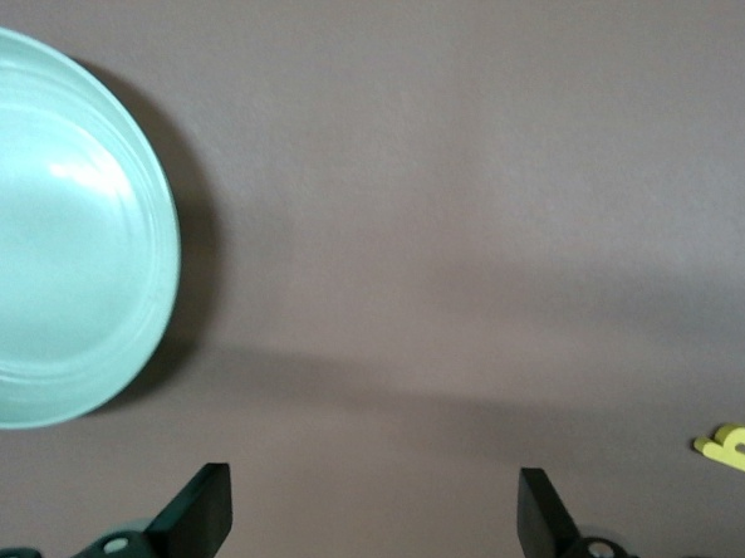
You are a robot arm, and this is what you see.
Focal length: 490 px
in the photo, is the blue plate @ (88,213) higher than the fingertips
Yes
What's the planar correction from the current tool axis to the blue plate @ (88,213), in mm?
Left 159 millimeters / up 104 millimeters
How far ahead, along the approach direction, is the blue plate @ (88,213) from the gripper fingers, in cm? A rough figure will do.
10 centimeters
